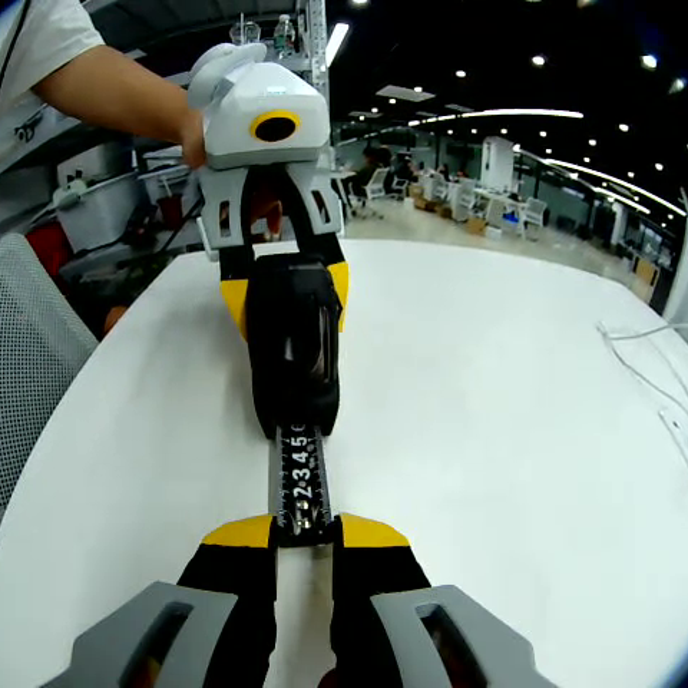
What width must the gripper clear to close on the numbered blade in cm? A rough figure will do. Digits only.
2
